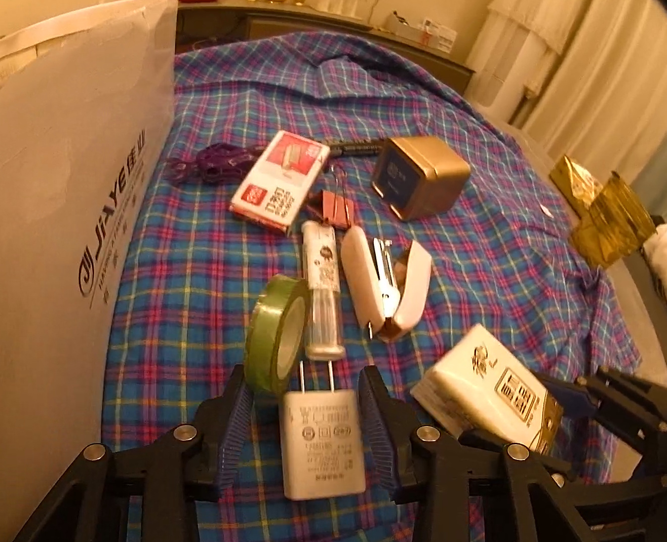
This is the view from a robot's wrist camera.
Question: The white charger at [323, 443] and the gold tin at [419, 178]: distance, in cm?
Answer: approx 16.3 cm

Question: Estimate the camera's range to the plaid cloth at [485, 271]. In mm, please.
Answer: The camera is 207 mm from the plaid cloth at [485, 271].

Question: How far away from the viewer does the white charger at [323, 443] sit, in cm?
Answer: I'd estimate 10.2 cm.

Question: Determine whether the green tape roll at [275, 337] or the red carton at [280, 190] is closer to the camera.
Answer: The green tape roll is closest.

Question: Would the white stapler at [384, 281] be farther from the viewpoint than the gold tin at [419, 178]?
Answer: No.

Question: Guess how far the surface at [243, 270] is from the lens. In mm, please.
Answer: Its depth is about 160 mm.

